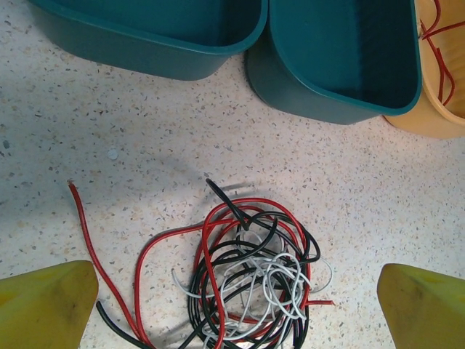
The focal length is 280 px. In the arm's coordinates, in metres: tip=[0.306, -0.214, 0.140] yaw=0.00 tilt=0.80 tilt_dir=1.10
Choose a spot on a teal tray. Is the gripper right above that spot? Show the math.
Teal tray: pixel (149, 47)
Going straight down, the gripper lands at: (163, 255)
Error right in the image ≈ -0.026 m
Error up in the image ≈ 0.126 m
Image right, in the arm's axes = (cos(yaw), sin(yaw)) = (cos(0.00), sin(0.00)) = (1.000, 0.000)
Image up, in the arm's axes = (-sin(yaw), cos(yaw)) = (0.000, 1.000)
Move = error right × image right + error up × image up = -0.026 × (1.000, 0.000) + 0.126 × (0.000, 1.000) = (-0.026, 0.126) m
Target = tip + move = (0.306, -0.214) + (-0.026, 0.126) = (0.280, -0.088) m
Distance to move = √((-0.026)² + 0.126²) = 0.129 m
Lined up (within 0.02 m)? 0.129 ≥ 0.02, so no
